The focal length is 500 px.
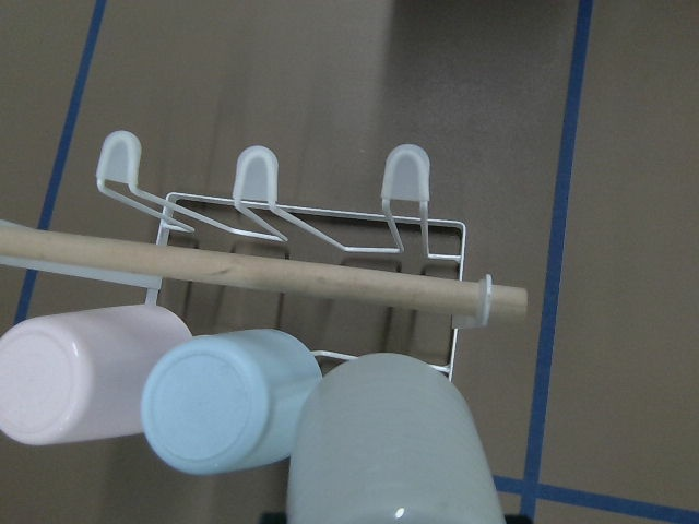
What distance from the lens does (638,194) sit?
0.361 m

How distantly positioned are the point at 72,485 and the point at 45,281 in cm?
15.9

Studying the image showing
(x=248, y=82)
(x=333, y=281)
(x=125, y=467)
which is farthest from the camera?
(x=248, y=82)

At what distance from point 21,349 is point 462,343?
26.4 cm

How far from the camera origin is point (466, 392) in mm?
354

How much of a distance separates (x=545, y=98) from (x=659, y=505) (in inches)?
11.52

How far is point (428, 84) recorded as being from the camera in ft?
1.284

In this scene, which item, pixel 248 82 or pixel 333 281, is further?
pixel 248 82

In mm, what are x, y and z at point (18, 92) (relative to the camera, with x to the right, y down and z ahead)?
(-287, -145, 433)

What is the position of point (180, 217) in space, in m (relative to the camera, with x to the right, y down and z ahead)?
(-0.133, -0.034, 0.396)

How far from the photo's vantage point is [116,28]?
431 millimetres

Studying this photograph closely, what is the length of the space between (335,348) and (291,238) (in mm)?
90

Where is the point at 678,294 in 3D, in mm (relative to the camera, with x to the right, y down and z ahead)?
(227, 23, 348)

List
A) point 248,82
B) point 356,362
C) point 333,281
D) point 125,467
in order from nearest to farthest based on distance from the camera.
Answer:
1. point 356,362
2. point 333,281
3. point 125,467
4. point 248,82

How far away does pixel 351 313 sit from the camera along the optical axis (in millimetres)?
370

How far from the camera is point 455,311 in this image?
0.195 m

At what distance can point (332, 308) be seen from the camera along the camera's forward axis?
1.222ft

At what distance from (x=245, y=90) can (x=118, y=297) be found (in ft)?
0.633

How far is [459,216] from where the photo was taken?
37.3 centimetres

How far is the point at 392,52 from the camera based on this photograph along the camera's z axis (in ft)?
1.309

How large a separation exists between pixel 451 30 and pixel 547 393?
0.927 feet

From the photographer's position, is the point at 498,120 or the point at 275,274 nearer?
the point at 275,274

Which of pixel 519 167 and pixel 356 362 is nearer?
pixel 356 362
